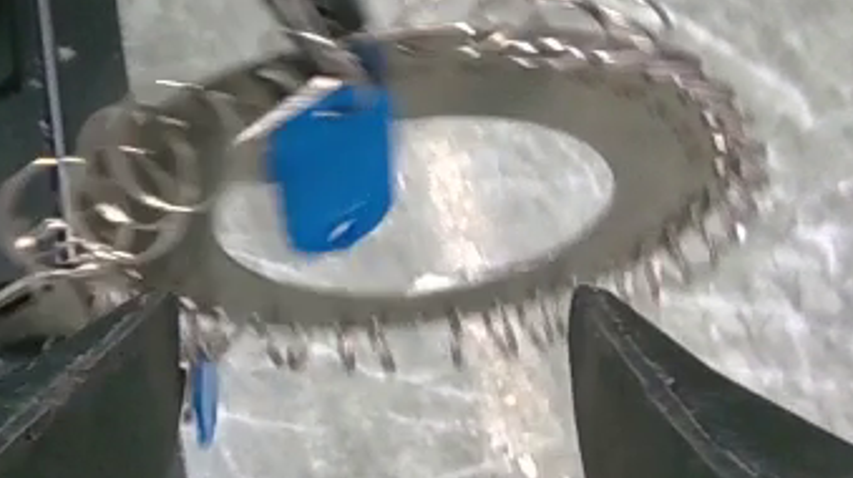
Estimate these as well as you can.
How far must the arm move sideways so the gripper is aligned with the blue tag near (x=333, y=147) in cm? Format: JSON Count right as positive.

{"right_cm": -0.7}

If the end effector travels 3.7 cm straight along where it's pointed, does it stop short of the blue tag near (x=333, y=147)? Format: JSON

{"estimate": false}

